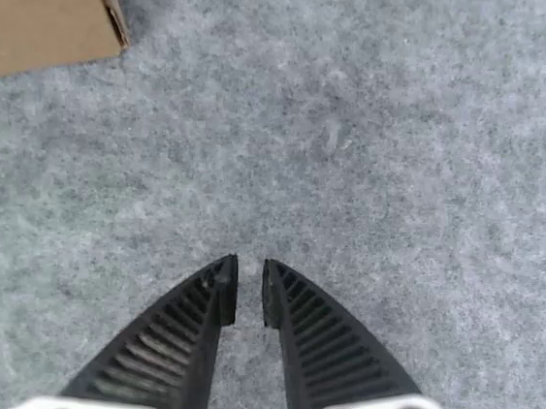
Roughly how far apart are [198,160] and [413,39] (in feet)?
0.398

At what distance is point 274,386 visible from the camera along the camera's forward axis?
196 mm

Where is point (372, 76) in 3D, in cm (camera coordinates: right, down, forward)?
(4.8, -6.2, 21.1)

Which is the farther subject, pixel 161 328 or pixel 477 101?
pixel 477 101

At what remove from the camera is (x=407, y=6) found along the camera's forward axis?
0.707ft

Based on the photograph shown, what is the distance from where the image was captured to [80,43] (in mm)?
179

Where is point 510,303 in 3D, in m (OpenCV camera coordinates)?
(0.115, 0.048, 0.210)

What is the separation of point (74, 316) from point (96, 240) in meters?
0.033

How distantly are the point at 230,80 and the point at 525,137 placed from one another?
0.148 m

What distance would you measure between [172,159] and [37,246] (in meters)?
0.068

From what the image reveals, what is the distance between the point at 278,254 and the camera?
200 millimetres

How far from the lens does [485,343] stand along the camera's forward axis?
20.7 cm

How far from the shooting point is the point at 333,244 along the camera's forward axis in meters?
0.203

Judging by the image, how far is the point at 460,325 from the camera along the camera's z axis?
8.14 inches

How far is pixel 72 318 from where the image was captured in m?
0.190

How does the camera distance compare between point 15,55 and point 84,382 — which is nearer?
point 84,382

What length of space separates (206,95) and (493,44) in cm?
14.6

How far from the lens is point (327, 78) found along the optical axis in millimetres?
209

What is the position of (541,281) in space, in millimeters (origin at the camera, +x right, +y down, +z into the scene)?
(131, 38, 212)

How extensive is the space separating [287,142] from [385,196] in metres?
0.053

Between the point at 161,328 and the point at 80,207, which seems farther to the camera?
the point at 80,207
